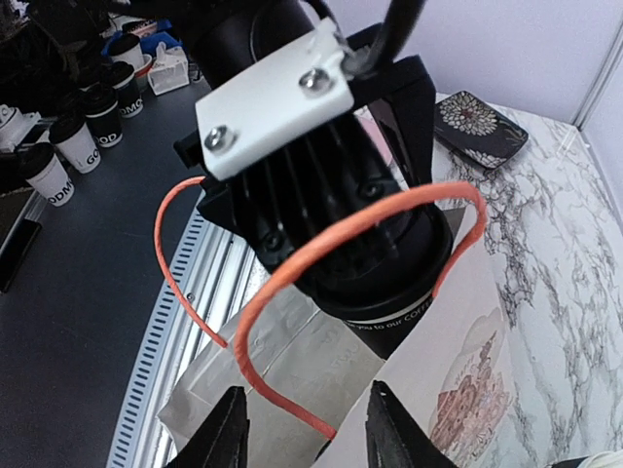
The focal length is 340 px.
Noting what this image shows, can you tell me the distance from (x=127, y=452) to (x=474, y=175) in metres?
0.704

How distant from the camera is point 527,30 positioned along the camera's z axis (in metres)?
0.544

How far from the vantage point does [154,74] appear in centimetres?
70.7

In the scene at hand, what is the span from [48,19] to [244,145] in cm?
236.2

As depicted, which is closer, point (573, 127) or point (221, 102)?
point (221, 102)

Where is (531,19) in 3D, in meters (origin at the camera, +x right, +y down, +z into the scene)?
(0.503, -0.469, 0.519)

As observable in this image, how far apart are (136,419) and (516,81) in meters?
1.011

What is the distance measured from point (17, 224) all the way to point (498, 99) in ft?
3.855

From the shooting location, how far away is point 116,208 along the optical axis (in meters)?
0.552

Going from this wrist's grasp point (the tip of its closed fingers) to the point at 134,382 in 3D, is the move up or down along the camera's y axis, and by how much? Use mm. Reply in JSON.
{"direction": "down", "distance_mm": 153}

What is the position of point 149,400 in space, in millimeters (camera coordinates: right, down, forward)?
(-203, 222, 373)

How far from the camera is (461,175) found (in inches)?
21.88

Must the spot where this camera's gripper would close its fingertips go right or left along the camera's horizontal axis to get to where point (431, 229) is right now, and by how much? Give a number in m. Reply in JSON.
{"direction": "right", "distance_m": 0.064}

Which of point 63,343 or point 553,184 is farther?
point 553,184

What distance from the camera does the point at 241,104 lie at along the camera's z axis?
3.23 inches

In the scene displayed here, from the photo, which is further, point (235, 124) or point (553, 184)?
point (553, 184)

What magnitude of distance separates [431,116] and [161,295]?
441 millimetres

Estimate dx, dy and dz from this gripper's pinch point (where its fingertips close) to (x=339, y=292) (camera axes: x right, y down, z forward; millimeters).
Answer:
(16, -22, 69)

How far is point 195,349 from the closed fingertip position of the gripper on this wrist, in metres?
0.368

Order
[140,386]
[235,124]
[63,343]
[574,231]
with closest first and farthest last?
1. [235,124]
2. [140,386]
3. [63,343]
4. [574,231]

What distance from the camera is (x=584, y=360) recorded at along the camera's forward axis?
0.357 meters

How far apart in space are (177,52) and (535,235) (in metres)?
0.912

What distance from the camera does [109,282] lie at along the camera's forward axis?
469mm

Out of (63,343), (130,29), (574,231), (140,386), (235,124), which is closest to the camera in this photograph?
(235,124)

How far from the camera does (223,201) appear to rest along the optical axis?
0.139 metres

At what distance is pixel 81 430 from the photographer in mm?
341

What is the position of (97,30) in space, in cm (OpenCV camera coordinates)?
(-129.4, -126.0, 157.5)
